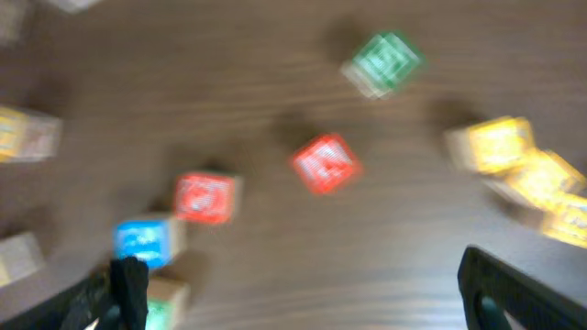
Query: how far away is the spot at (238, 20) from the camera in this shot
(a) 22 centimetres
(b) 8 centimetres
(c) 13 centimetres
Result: a
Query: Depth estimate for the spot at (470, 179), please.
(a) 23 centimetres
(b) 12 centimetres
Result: a
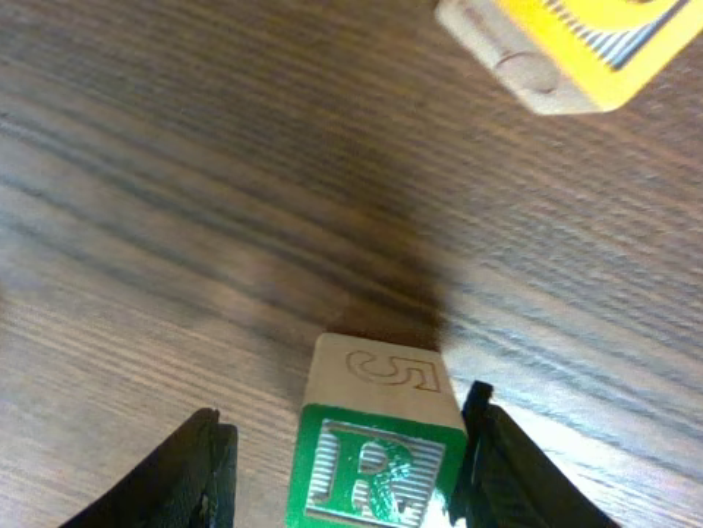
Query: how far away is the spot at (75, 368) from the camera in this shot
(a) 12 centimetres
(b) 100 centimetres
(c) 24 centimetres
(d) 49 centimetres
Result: a
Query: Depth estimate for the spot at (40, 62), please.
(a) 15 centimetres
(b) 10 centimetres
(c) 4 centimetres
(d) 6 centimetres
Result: b
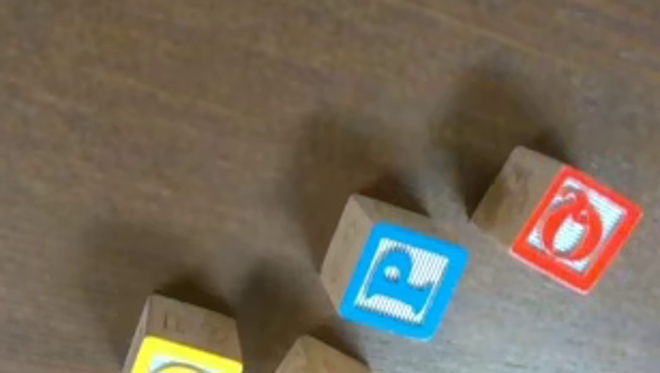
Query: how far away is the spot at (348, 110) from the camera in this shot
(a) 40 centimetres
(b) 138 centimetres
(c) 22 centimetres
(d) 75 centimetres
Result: c
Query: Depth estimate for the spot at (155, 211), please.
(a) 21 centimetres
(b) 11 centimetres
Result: a
